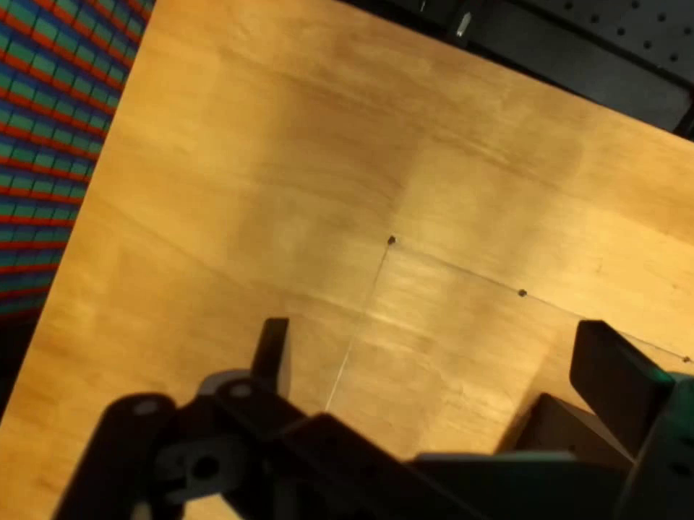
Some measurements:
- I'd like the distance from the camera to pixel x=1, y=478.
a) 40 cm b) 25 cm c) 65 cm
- a
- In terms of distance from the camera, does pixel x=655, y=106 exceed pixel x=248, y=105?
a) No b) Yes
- b
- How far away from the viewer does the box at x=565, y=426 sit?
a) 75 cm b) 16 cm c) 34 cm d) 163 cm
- c
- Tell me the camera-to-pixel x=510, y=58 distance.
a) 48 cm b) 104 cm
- a
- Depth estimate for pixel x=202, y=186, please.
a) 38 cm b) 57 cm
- a
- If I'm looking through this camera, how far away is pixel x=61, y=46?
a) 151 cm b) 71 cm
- b
